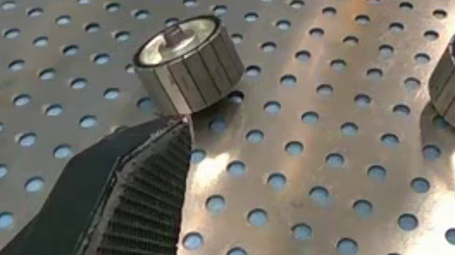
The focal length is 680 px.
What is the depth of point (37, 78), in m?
0.267
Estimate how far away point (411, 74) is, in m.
0.265
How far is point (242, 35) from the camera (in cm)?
28.4
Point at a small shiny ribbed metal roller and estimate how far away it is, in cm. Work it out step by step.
Pixel: (188, 66)
Edge pixels: (145, 88), (231, 44)
Apparent size = sqrt((231 - 145)**2 + (88 - 44)**2) = 97 px
True size ~ 3.3 cm
Distance from the camera = focal length * true size / apparent size = 680 * 3.3 / 97 = 23.1 cm
